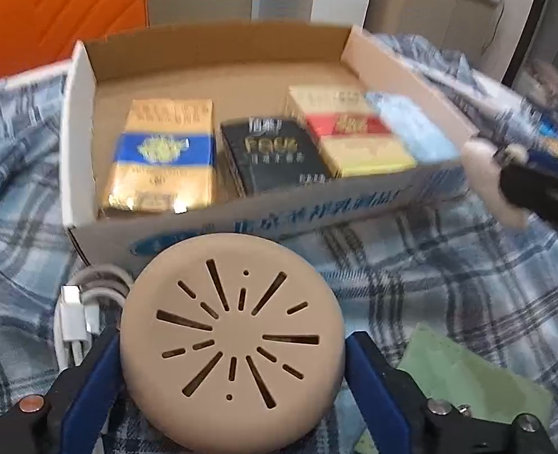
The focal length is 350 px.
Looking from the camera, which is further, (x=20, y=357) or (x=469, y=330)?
(x=469, y=330)

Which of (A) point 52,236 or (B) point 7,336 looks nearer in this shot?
(B) point 7,336

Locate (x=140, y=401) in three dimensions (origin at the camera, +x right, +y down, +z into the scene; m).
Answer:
(-0.040, 0.053, 0.089)

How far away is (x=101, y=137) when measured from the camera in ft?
0.64

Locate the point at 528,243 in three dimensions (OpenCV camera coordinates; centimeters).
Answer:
(17.0, 0.8, 18.9)

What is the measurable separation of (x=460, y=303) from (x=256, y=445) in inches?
4.79

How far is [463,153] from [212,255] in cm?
12.0

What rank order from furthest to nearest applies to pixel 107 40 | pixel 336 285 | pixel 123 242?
pixel 107 40, pixel 336 285, pixel 123 242

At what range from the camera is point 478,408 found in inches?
4.79

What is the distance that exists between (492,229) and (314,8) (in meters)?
1.11

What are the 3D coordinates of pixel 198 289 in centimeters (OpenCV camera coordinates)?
(-2.7, 2.1, 11.2)

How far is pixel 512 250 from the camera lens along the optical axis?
19.1cm

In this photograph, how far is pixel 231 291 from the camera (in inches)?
4.49

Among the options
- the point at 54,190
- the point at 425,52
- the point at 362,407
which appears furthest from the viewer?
the point at 425,52

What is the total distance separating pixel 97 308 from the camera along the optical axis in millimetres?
120

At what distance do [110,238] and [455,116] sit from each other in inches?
8.80

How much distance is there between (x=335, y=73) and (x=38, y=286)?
28.3cm

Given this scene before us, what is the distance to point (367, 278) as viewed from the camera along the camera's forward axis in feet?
0.48

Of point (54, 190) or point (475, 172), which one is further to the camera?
point (54, 190)

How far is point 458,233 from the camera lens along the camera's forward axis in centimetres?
19.1

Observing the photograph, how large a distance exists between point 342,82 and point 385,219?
0.511ft

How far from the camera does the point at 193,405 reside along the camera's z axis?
0.09 m

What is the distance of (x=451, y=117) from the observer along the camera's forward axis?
0.21 m
